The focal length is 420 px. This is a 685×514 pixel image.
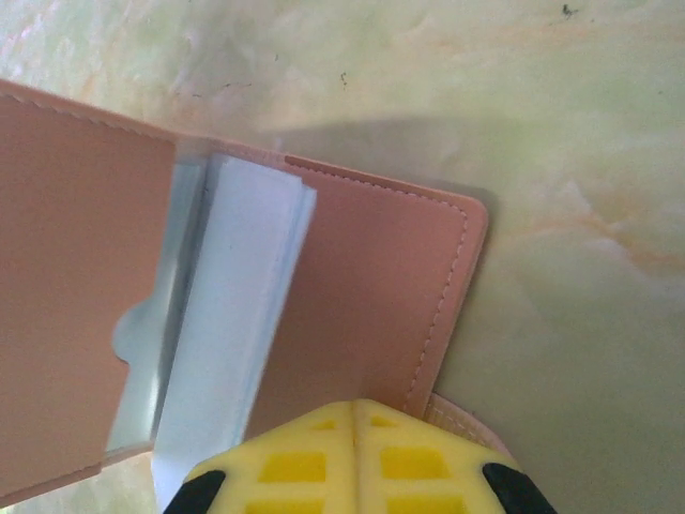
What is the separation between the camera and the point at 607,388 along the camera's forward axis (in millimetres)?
71

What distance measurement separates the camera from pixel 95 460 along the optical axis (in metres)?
0.11

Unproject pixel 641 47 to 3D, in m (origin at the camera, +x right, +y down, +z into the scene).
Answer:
(0.051, -0.036, 0.071)

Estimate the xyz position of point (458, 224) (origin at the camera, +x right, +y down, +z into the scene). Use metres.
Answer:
(0.024, -0.007, 0.087)

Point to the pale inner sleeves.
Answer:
(236,311)

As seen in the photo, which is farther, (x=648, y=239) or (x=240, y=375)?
(x=240, y=375)

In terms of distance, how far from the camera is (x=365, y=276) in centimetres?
9.7

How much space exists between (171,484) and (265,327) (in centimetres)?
5.9

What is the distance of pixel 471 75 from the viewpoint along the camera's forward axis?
89mm

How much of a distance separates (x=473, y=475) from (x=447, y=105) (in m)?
0.07

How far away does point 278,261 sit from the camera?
0.09 m

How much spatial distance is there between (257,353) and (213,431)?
0.086 feet

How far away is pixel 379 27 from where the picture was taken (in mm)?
104

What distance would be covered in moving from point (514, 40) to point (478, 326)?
5.9cm

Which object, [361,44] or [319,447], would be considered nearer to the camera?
[319,447]

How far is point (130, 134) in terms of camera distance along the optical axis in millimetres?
89

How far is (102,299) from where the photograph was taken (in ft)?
0.31
